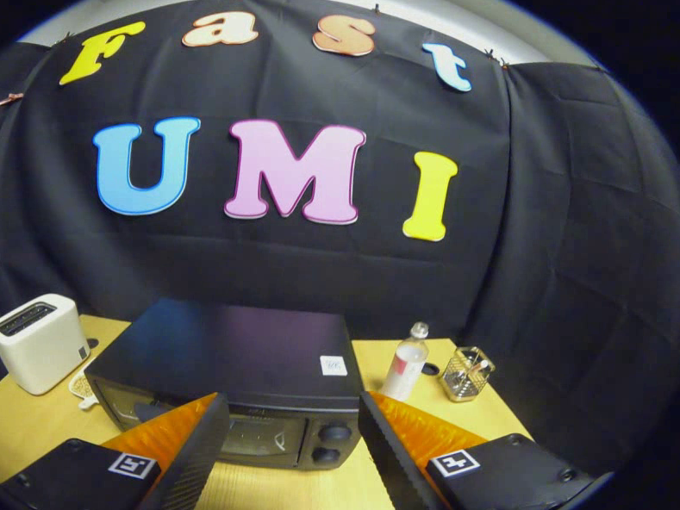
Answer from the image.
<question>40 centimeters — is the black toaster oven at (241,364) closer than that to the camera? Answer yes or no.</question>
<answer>Yes</answer>
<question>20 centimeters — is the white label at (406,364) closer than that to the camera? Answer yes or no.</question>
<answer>No</answer>
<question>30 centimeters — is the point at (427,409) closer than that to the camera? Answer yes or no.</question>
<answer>No</answer>
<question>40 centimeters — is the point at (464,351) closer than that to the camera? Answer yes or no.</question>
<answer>No</answer>
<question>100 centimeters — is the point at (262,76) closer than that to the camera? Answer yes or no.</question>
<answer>Yes</answer>
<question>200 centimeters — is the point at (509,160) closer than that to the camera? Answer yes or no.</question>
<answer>Yes</answer>
